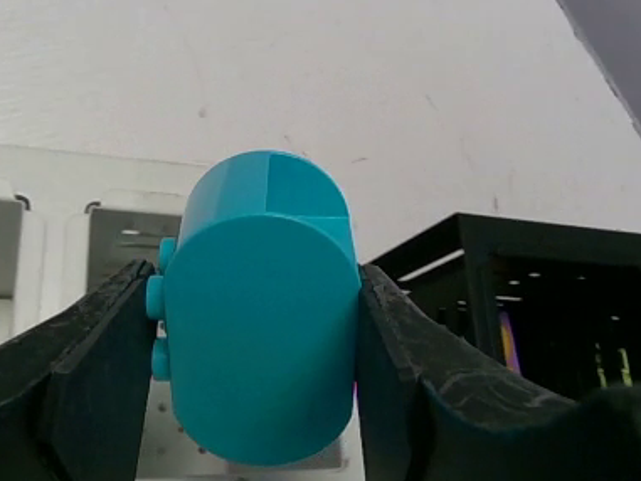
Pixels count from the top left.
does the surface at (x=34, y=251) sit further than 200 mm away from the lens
no
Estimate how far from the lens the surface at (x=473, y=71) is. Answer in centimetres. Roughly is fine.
46
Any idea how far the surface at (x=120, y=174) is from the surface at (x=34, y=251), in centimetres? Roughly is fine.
3
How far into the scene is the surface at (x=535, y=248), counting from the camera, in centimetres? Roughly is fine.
25
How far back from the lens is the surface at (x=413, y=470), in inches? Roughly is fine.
3
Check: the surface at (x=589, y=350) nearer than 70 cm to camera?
yes
